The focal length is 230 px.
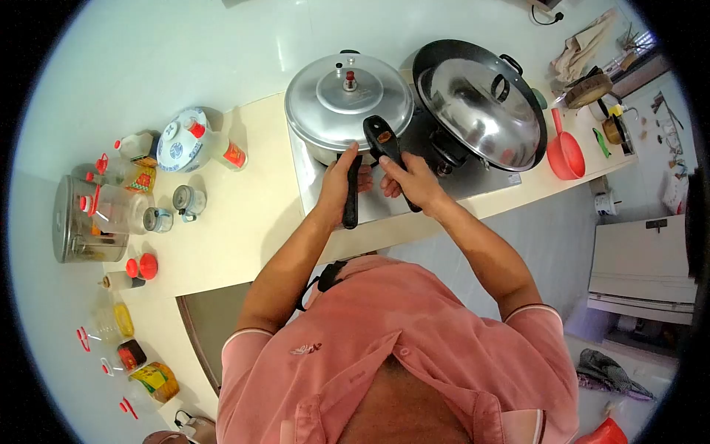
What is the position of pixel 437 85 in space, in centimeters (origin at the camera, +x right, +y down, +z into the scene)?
(19.8, -35.2, 46.5)

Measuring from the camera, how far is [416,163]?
0.371 m

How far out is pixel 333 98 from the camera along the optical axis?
393 mm

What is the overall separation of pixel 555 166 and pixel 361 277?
0.911m

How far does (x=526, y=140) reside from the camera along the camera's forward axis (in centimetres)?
44.1

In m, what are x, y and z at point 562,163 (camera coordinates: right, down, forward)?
(0.829, -0.253, 0.613)

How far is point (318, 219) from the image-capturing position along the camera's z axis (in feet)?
1.248

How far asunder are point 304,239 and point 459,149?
0.391m

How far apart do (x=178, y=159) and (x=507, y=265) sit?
0.840 metres

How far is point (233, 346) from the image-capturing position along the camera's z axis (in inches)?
10.50

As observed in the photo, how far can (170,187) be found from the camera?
0.615m

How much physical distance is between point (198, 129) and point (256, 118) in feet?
0.983

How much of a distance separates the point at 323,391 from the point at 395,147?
0.385 meters

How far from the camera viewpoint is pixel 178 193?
20.68 inches

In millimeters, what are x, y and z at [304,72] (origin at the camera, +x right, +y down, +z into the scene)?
(-118, -343, 413)

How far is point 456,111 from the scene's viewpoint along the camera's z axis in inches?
18.01

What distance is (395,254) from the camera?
1.486 m
